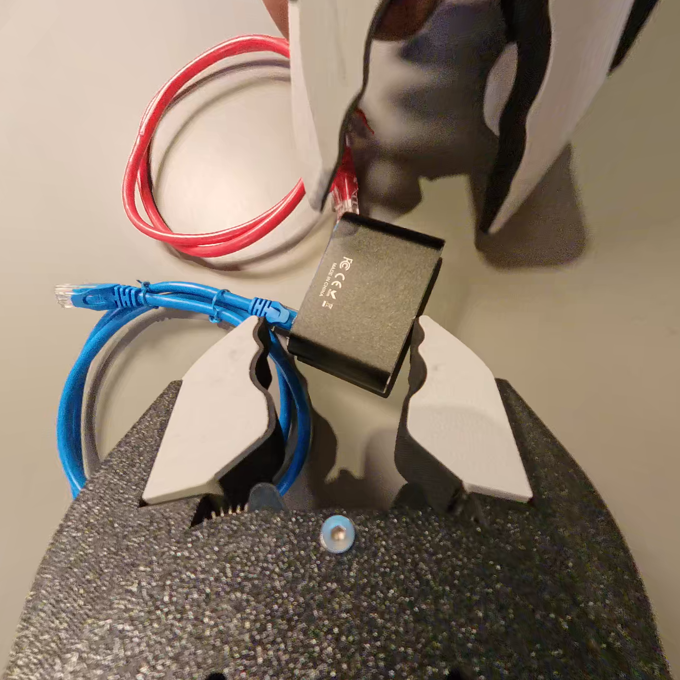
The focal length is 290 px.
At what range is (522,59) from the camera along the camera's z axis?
9.8 centimetres

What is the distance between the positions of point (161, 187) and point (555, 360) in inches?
9.59

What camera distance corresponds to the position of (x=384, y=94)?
165mm

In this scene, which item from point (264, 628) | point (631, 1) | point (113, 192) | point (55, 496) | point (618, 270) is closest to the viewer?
point (264, 628)

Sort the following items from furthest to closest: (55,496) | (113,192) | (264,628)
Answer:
(113,192), (55,496), (264,628)

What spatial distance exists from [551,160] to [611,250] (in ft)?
0.20

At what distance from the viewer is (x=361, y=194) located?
0.523ft

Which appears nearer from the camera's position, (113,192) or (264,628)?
(264,628)

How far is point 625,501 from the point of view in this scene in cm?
12.1

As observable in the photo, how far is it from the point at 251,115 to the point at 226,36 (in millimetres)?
66

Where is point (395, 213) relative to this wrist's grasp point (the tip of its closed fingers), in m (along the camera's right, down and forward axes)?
(0.031, -0.059, 0.011)

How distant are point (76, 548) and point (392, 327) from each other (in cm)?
11.0

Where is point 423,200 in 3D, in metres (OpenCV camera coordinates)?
(0.045, -0.075, 0.154)

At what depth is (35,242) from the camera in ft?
0.63

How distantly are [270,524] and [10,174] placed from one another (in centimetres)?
30.8

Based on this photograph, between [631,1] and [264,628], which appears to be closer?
[264,628]

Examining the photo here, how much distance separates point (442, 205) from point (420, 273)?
51mm

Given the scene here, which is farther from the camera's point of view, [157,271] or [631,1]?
[157,271]

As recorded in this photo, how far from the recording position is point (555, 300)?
0.14 meters

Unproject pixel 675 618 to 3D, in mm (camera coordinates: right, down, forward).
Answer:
(133, 110, 113)

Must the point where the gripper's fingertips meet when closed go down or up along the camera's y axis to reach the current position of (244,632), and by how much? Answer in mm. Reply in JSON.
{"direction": "down", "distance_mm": 50}

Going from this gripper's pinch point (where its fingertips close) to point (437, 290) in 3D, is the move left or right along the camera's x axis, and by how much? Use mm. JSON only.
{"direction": "right", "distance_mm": 50}

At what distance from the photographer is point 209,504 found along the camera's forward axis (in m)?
0.06

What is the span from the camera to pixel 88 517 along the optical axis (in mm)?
55

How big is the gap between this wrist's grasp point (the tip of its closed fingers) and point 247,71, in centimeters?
17.7

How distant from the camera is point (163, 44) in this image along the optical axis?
0.646 feet

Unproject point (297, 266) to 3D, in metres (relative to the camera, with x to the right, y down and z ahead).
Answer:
(-0.024, -0.041, 0.160)
